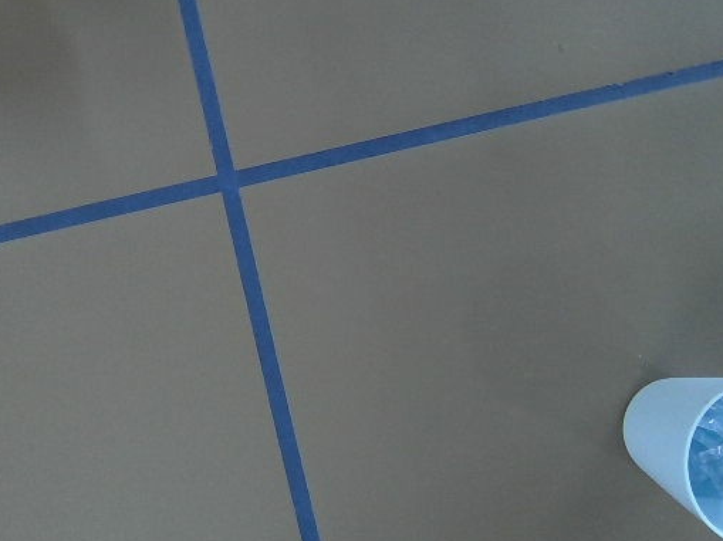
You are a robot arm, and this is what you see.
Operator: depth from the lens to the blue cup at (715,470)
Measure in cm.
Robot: 36.5 cm from the camera.
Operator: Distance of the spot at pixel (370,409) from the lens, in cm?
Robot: Roughly 37.8 cm from the viewpoint.
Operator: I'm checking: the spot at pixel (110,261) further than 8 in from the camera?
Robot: Yes.
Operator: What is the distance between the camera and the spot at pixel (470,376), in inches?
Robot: 15.1 in from the camera.
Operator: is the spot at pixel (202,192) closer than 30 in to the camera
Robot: Yes.
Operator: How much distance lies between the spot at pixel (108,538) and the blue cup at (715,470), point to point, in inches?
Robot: Roughly 13.2 in in a straight line.
